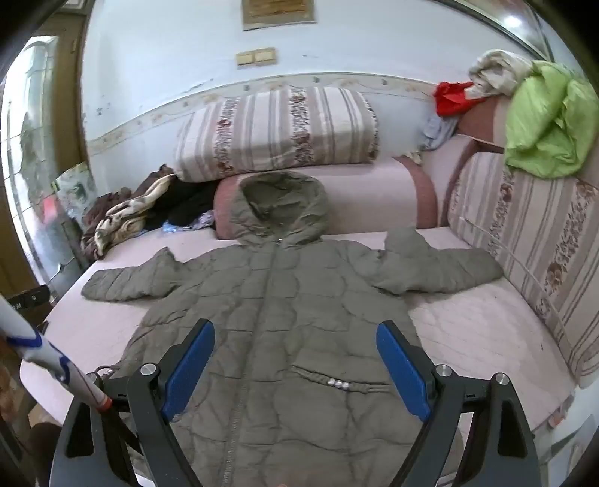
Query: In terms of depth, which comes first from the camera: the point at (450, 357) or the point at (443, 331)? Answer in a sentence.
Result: When the point at (450, 357) and the point at (443, 331) are compared by distance to the camera, the closer is the point at (450, 357).
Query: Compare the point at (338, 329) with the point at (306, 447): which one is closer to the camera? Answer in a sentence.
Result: Looking at the point at (338, 329) and the point at (306, 447), the camera sits closer to the point at (306, 447).
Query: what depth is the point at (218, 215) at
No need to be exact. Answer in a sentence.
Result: From the viewpoint of this photo, the point at (218, 215) is 79 centimetres away.
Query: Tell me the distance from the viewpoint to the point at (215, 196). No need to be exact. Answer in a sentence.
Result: The range from the camera to the point at (215, 196) is 81 centimetres.
